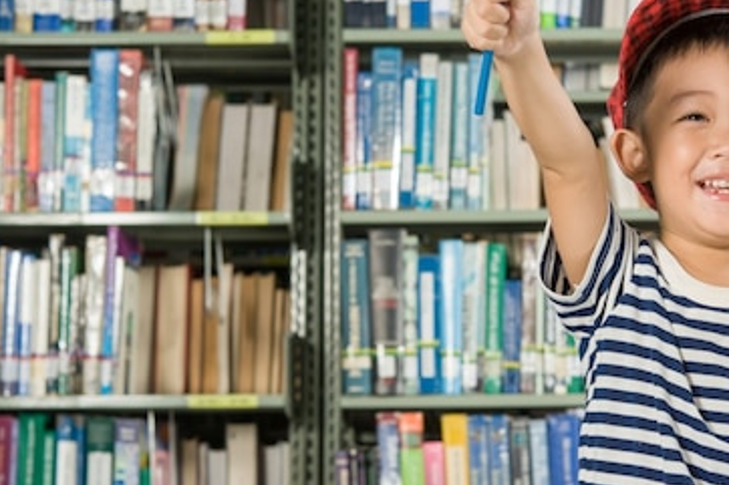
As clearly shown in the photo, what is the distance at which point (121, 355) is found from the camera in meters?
3.28

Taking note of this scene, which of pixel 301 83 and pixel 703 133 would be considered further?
pixel 301 83

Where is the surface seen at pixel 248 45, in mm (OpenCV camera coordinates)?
(-257, -439, 3316)

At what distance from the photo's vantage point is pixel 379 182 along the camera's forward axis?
10.8ft

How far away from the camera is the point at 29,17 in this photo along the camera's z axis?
3.38 m

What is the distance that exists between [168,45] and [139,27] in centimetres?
8

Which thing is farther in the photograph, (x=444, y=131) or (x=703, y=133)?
(x=444, y=131)

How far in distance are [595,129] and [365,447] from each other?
2.96ft

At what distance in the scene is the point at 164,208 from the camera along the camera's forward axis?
3.40 metres

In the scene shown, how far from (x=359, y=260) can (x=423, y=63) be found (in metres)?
0.46

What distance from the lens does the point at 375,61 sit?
332 centimetres

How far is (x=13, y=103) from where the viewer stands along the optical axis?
335 centimetres

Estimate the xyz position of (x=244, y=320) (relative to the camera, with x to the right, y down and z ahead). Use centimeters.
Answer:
(-27, 18, 335)

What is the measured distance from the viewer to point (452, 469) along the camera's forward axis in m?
3.22

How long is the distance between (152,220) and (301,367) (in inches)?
18.6

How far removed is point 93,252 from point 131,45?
482 millimetres

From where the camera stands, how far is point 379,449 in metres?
3.24

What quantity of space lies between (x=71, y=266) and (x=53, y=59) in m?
0.60

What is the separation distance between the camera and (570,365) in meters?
3.24

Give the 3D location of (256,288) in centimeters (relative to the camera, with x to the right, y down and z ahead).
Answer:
(-24, 10, 336)

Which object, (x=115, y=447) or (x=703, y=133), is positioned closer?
(x=703, y=133)
